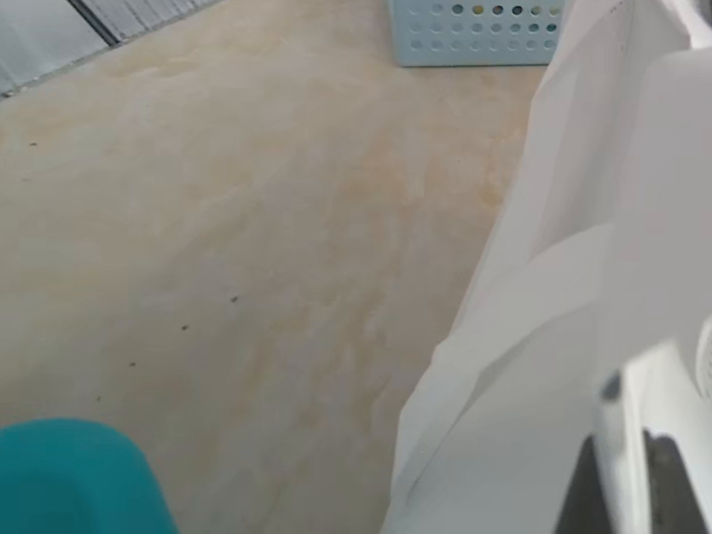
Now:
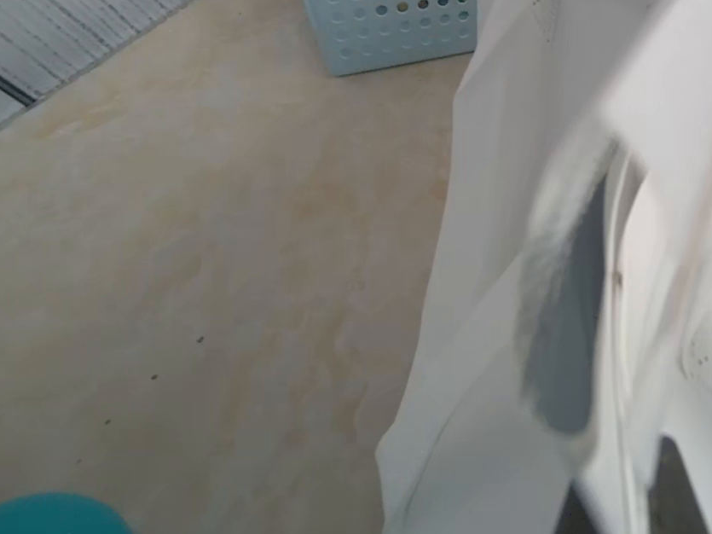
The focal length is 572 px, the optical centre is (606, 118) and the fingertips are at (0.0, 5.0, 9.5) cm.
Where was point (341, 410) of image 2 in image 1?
[360, 398]
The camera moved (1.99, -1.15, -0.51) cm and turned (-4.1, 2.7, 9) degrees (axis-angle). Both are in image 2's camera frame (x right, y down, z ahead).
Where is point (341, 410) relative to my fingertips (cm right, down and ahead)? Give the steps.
Match in image 1: (360, 398)
Lens distortion: small, but non-square pixels can throw off triangulation
Depth ~ 27.8 cm
Right of the camera ~ -13.0 cm
Down from the camera ~ 13.3 cm
Offset = (right, down, depth) - fingertips = (-13.0, 13.3, 27.8) - (0.0, 5.0, 9.5) = (-13.0, 8.3, 18.3) cm
Is that point where the fingertips would close? no
